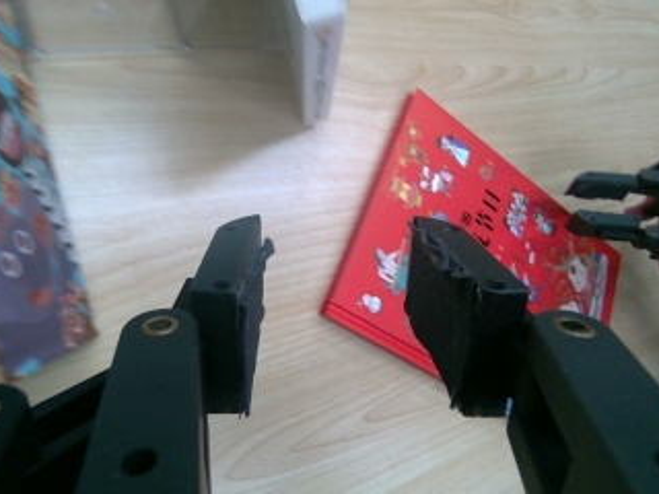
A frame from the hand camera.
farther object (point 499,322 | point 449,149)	Point 449,149.
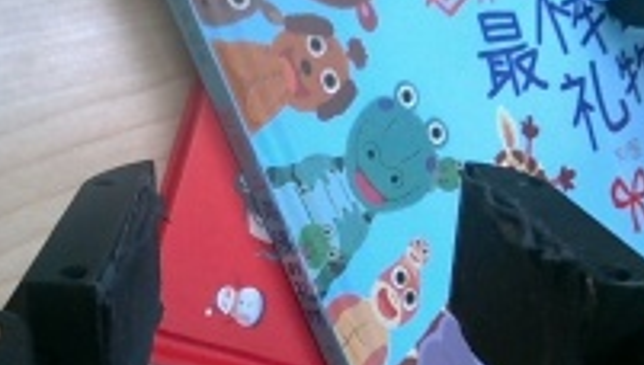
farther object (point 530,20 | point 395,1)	Point 530,20.
